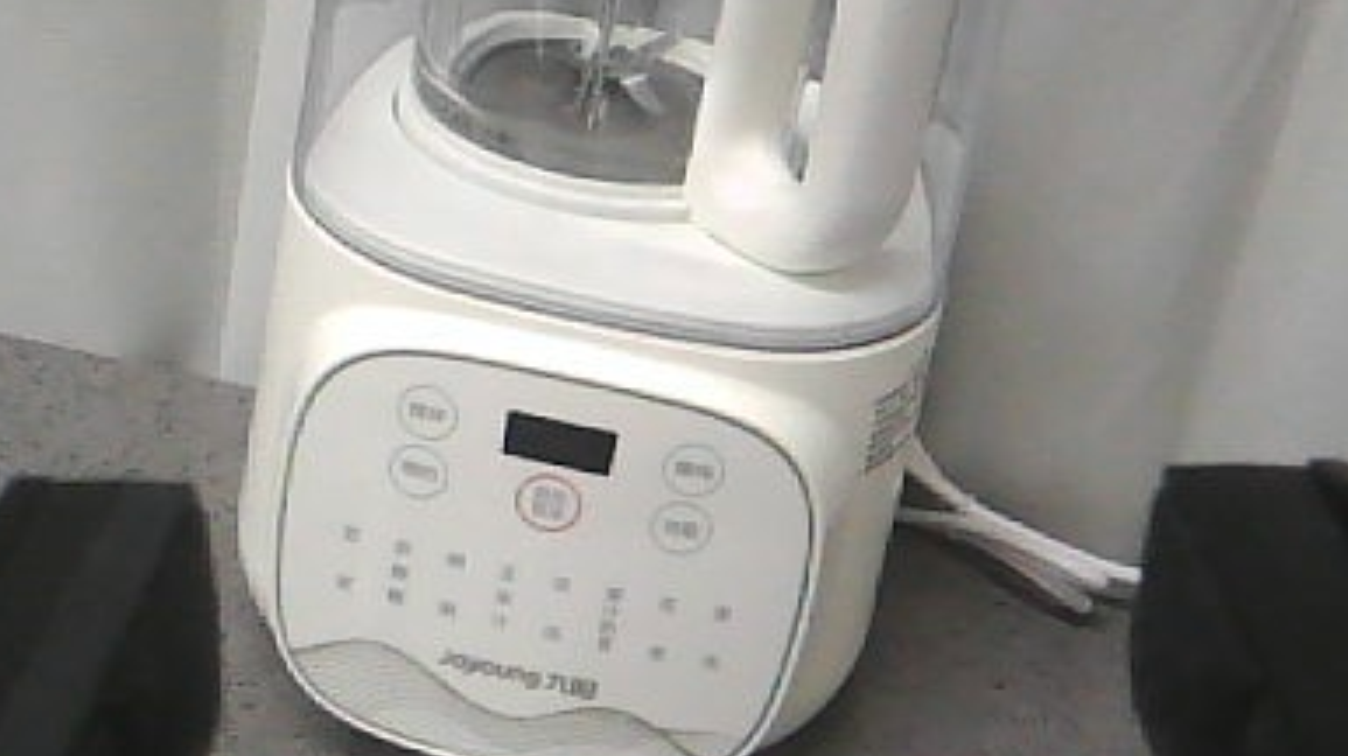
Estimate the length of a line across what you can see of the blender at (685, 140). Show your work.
Actual size ~ 20.2 cm
Opposite edges: (310, 85), (958, 180)
Size in the image = sqrt((958 - 310)**2 + (180 - 85)**2) = 655 px
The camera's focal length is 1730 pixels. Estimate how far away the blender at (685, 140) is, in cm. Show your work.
Distance from the camera = focal length * actual size / size in the image = 1730 * 20.2 / 655 = 53.4 cm
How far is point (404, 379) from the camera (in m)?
0.46
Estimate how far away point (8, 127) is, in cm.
65.9
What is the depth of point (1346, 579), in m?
0.10
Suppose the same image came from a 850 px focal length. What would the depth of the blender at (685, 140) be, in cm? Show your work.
Distance from the camera = focal length * actual size / size in the image = 850 * 20.2 / 655 = 26.2 cm
